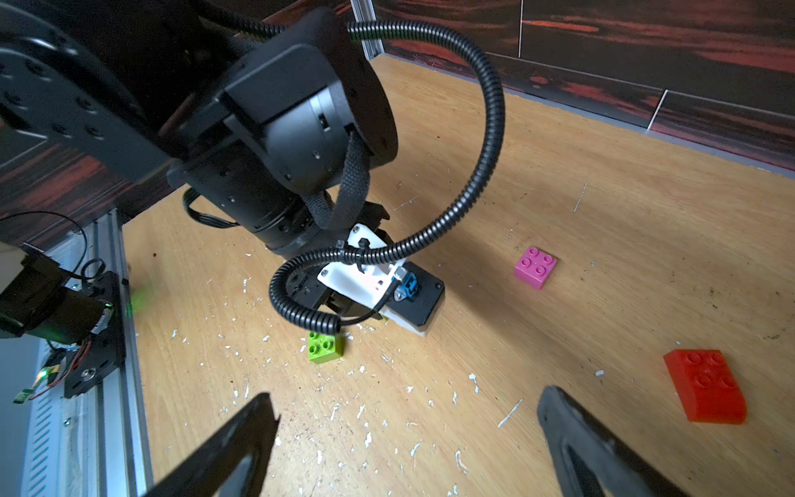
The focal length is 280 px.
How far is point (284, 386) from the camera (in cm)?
30.9
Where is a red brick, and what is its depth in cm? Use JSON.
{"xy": [705, 385], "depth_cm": 21.1}
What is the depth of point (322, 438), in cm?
27.2
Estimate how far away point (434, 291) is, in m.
0.184
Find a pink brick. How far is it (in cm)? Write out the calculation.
Position in the image: (534, 266)
Opposite edges: (525, 282), (543, 252)
Size in pixels = sqrt((543 - 525)**2 + (282 - 252)**2) = 35 px
True size ~ 3.6 cm
Depth = focal length * true size / size in pixels = 280 * 3.6 / 35 = 28.8 cm
